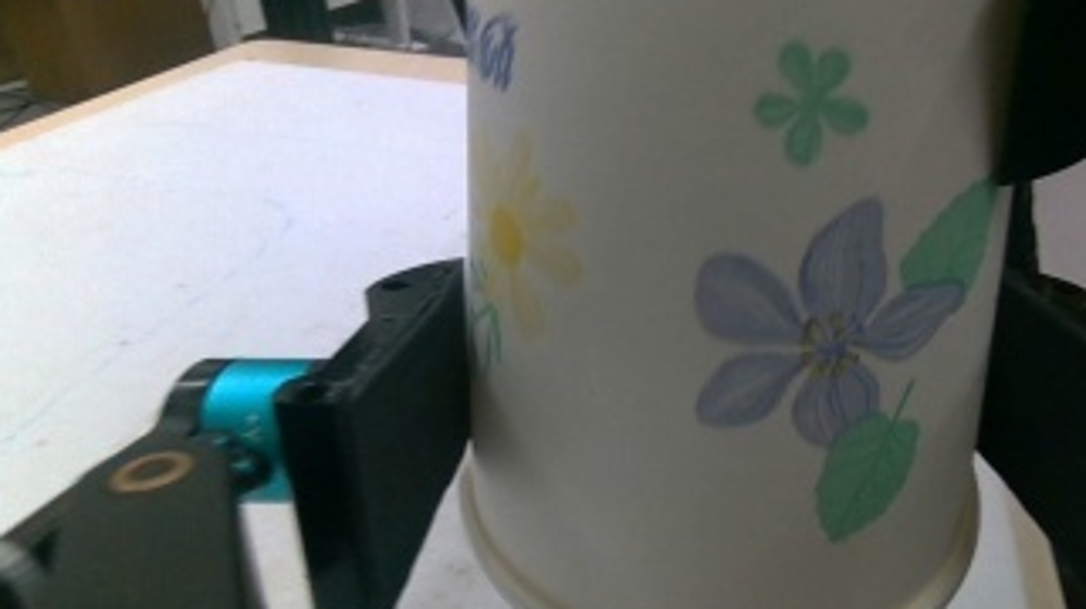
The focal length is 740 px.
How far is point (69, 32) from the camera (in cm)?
194.6
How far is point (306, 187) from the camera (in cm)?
37.9
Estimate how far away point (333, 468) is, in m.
0.071
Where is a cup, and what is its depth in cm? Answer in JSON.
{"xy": [739, 49], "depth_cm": 6.1}
